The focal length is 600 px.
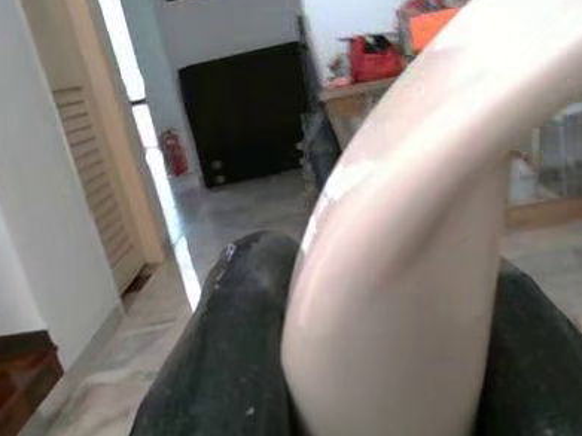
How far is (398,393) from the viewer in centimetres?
5.6

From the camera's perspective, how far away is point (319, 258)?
56 mm

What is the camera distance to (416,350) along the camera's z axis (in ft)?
0.181

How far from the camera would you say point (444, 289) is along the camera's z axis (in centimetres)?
5.5

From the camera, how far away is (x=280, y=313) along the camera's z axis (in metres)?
0.066

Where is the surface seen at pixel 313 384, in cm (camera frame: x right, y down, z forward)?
(0.2, 1.6, 5.7)

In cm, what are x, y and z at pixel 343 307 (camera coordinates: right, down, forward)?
(0.5, 0.8, 5.4)

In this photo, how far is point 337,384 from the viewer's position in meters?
0.056

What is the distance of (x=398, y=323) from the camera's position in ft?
0.178

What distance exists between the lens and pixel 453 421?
0.059 metres

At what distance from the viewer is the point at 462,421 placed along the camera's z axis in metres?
0.060
